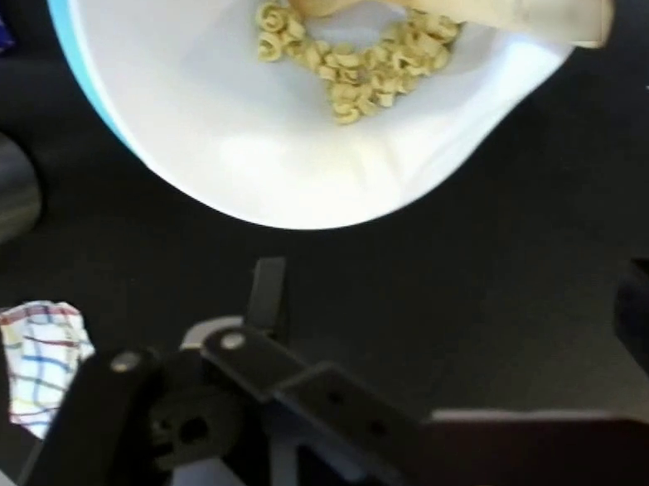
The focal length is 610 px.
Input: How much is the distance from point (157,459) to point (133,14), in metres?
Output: 0.384
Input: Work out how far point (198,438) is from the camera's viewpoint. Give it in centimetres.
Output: 11.8
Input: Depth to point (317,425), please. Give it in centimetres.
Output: 8.6
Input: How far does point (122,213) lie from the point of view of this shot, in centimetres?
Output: 65.0
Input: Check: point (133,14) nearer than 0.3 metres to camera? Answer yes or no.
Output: No
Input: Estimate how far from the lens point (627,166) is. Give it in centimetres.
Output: 43.6
